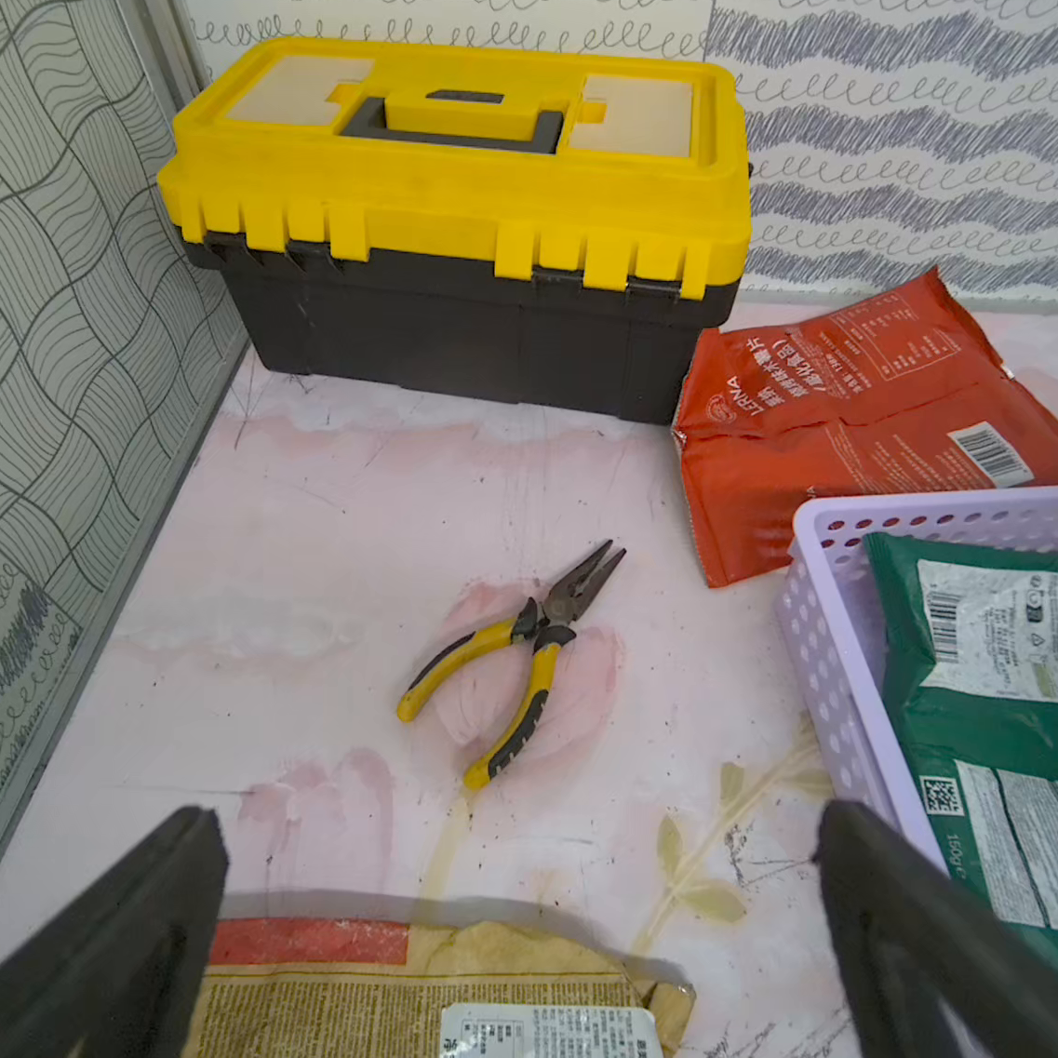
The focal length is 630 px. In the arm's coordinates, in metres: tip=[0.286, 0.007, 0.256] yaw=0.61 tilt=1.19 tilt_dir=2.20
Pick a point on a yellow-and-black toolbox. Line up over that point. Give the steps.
Yellow-and-black toolbox: pixel (466, 222)
Spot straight below the gripper: (540, 987)
Gap right in the image ≈ -0.033 m
Gap up in the image ≈ 0.314 m
Image right, in the arm's axes = (cos(yaw), sin(yaw)) = (cos(0.61), sin(0.61)) = (0.820, 0.573)
Image up, in the arm's axes = (-sin(yaw), cos(yaw)) = (-0.573, 0.820)
Move = gap right × image right + gap up × image up = -0.033 × (0.820, 0.573) + 0.314 × (-0.573, 0.820) = (-0.207, 0.239) m
Target = tip + move = (0.286, 0.007) + (-0.207, 0.239) = (0.079, 0.246) m
Length of the move = √((-0.207)² + 0.239²) = 0.316 m
Lined up already (within 0.02 m)? 0.316 ≥ 0.02, so no
